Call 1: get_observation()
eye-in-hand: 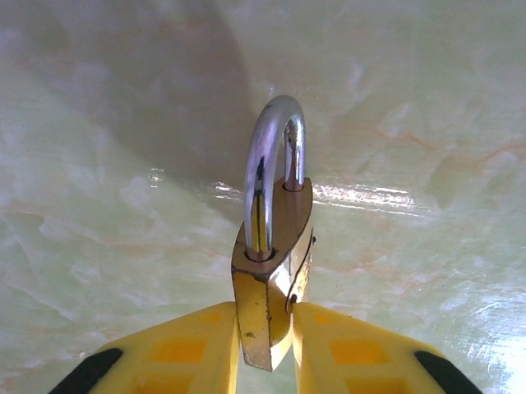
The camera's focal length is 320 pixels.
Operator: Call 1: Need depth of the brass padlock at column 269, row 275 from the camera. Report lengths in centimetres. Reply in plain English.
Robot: The distance between the camera and the brass padlock at column 269, row 275 comes out to 7.6 cm.
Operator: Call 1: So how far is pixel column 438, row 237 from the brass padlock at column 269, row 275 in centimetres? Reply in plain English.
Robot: From pixel column 438, row 237 to the brass padlock at column 269, row 275 it is 8.3 cm.
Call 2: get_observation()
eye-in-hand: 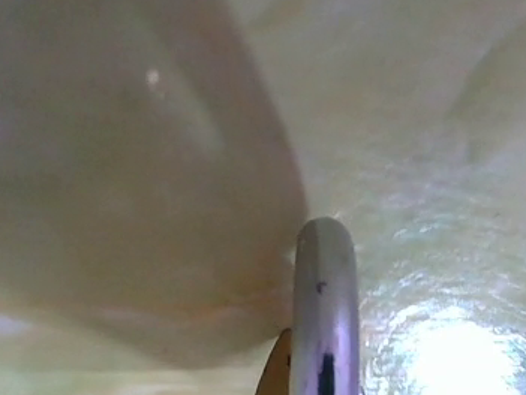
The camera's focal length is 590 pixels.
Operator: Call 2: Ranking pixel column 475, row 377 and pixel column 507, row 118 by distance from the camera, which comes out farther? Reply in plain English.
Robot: Seen from the camera, of pixel column 475, row 377 and pixel column 507, row 118 the further one is pixel column 475, row 377.
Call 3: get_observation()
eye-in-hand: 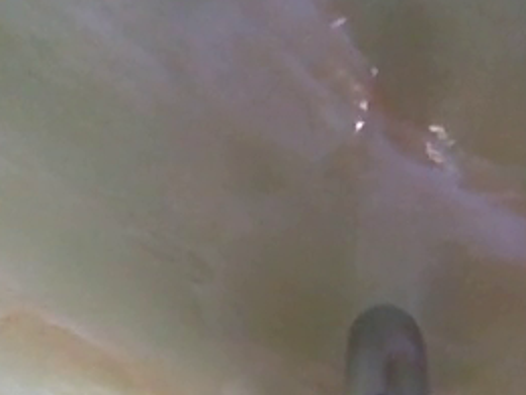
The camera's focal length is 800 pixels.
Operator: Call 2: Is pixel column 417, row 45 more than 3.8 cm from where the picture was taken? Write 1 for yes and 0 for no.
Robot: 1
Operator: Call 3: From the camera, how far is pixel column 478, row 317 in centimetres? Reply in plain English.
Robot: In camera coordinates, pixel column 478, row 317 has a depth of 7.3 cm.
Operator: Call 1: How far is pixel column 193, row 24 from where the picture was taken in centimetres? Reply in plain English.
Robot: From where the picture was taken, pixel column 193, row 24 is about 8.9 cm away.
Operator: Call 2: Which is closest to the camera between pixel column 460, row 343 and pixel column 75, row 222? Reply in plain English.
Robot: Out of pixel column 460, row 343 and pixel column 75, row 222, closest to the camera is pixel column 75, row 222.
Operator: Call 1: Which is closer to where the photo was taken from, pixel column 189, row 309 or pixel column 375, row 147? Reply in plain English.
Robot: Between pixel column 189, row 309 and pixel column 375, row 147, the one closer to the camera is pixel column 375, row 147.
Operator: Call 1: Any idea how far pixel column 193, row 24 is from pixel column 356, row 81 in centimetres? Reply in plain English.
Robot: The actual distance between pixel column 193, row 24 and pixel column 356, row 81 is close to 4.9 cm.
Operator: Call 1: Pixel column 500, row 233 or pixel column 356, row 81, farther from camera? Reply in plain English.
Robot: Comparing pixel column 356, row 81 and pixel column 500, row 233, the more distant object is pixel column 500, row 233.
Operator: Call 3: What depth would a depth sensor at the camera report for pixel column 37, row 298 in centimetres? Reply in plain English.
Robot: Looking through the camera, pixel column 37, row 298 is about 8.0 cm away.
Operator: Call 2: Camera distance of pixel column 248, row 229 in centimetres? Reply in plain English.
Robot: The distance between the lens and pixel column 248, row 229 is 7.5 cm.
